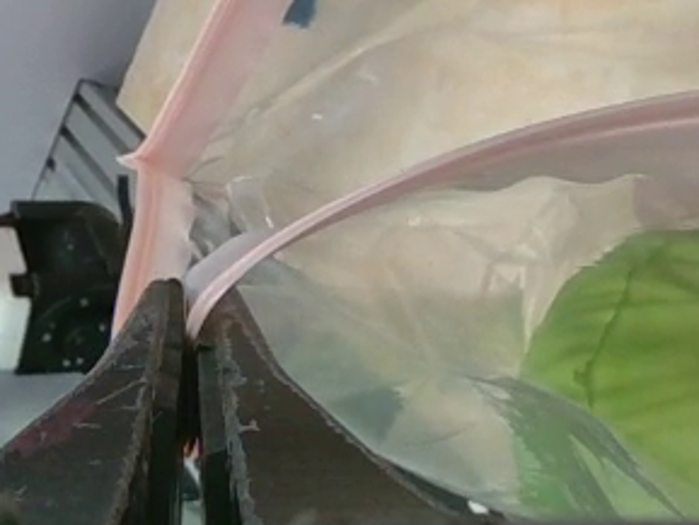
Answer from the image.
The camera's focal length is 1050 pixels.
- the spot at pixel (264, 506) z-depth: 0.075 meters.
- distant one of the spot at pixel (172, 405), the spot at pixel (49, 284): The spot at pixel (49, 284).
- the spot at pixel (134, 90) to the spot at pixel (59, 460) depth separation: 0.675 meters.
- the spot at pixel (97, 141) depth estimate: 0.784 meters.
